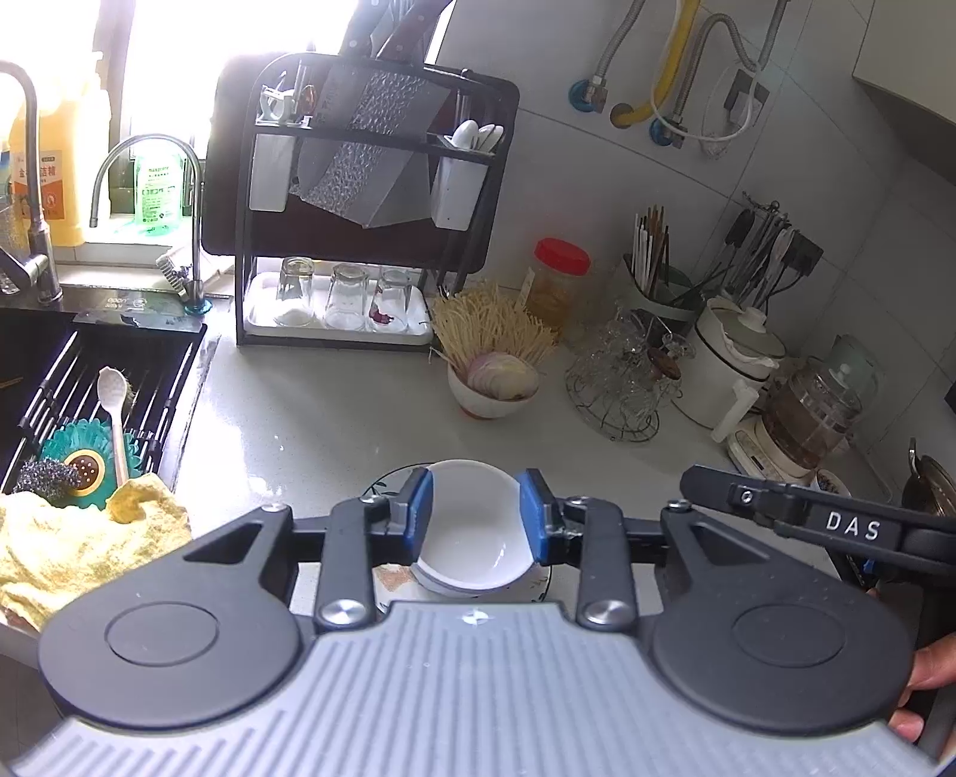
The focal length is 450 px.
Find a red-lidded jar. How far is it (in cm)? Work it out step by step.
Position in the image: (549, 290)
Edge pixels: (527, 272), (576, 293)
Apparent size = √((576 − 527)² + (293 − 272)²) = 53 px
Physical size ≈ 8.6 cm
Distance = focal length × physical size ÷ apparent size = 450 × 8.6 ÷ 53 = 73.0 cm
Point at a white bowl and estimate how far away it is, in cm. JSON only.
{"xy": [476, 548], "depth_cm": 39.1}
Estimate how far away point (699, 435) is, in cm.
71.6
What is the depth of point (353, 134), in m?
0.417
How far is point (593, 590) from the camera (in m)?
0.065
